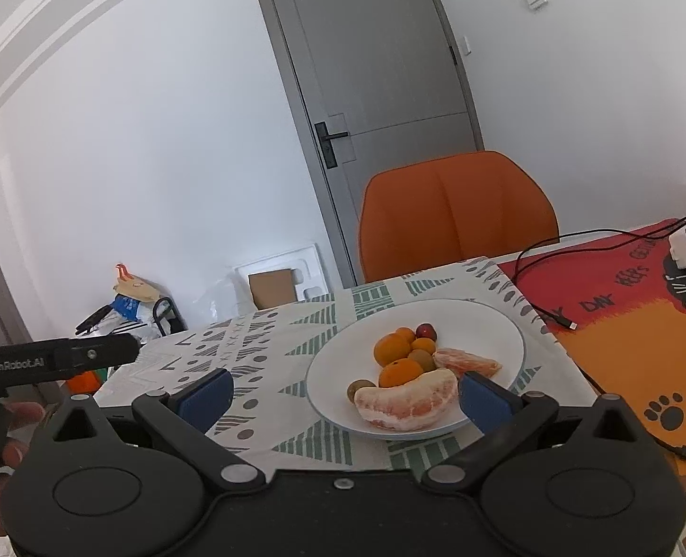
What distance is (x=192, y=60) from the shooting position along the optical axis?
4.803ft

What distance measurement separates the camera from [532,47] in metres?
0.834

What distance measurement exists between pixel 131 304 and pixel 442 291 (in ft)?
5.897

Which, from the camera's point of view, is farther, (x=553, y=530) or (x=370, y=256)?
(x=370, y=256)

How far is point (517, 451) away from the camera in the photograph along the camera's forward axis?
0.205 feet

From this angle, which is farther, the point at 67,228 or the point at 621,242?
the point at 67,228

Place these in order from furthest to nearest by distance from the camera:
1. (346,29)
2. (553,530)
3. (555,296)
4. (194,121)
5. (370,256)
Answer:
(194,121) → (346,29) → (370,256) → (555,296) → (553,530)

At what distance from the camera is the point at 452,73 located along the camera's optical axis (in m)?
1.478

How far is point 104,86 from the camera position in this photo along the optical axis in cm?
148.1

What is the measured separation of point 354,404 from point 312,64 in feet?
5.414

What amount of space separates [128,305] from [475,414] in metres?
2.024

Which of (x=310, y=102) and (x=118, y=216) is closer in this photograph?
(x=310, y=102)

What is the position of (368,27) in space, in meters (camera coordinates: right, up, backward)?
(0.124, 1.230, -1.407)

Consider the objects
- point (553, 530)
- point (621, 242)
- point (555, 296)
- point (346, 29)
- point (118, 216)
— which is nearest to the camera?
point (553, 530)

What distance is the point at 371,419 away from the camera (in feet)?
0.889

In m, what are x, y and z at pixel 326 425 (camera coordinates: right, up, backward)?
(-0.015, -0.135, -0.305)

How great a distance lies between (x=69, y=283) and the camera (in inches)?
73.88

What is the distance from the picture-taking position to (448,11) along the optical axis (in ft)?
4.307

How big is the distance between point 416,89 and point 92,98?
1845mm

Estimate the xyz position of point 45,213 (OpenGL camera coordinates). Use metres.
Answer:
(-1.995, 0.454, -1.713)

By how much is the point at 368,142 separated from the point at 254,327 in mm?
1311

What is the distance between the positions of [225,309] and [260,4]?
1.584m

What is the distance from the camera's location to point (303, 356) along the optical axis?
432mm
